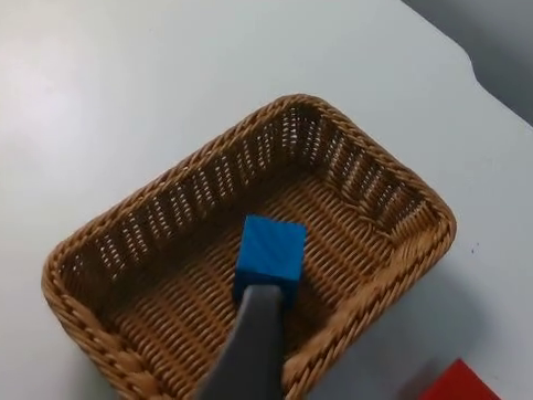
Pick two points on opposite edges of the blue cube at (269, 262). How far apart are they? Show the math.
True span ≈ 4.9 cm
Edge pixels: (238, 256), (301, 269)
Span in pixels = √((301 - 238)² + (269 - 256)²) = 64 px
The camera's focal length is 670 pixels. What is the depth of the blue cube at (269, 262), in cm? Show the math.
Distance = focal length × true span / span in pixels = 670 × 4.9 / 64 = 51.3 cm
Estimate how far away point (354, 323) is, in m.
0.49
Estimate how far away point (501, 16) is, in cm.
77.2
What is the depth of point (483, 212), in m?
0.65
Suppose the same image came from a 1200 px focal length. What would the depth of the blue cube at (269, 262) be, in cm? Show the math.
Distance = focal length × true span / span in pixels = 1200 × 4.9 / 64 = 91.9 cm
